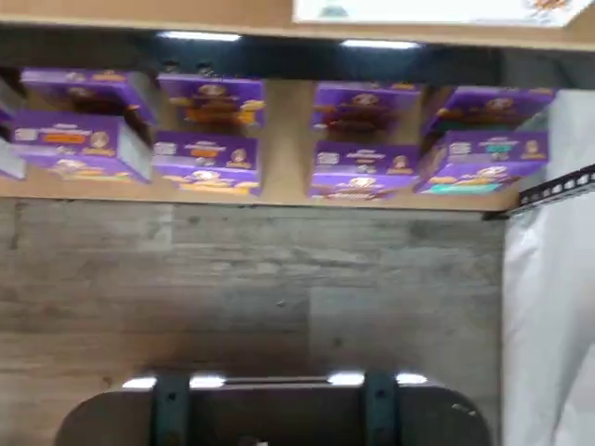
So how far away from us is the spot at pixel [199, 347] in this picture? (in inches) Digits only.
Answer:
38.6
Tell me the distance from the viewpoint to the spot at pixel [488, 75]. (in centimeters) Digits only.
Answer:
34.2
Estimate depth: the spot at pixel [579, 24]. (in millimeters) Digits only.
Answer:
299
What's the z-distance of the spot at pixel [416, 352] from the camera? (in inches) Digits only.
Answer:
39.2
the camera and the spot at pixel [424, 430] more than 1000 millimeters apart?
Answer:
No.
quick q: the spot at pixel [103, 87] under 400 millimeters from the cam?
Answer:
No.
